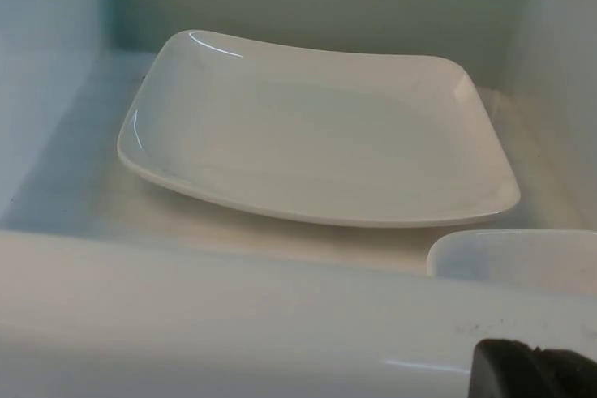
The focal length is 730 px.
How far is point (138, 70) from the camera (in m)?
0.54
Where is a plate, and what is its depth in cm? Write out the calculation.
Location: (297, 134)
Opposite edges: (128, 112), (504, 154)
Size in the image = √((504 - 128)² + (154 - 112)²) = 378 px
Physical size ≈ 22.9 cm
Distance = focal length · physical size / size in the image = 730 · 22.9 / 378 = 44.2 cm
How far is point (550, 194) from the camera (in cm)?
44.6
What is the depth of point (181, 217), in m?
0.39
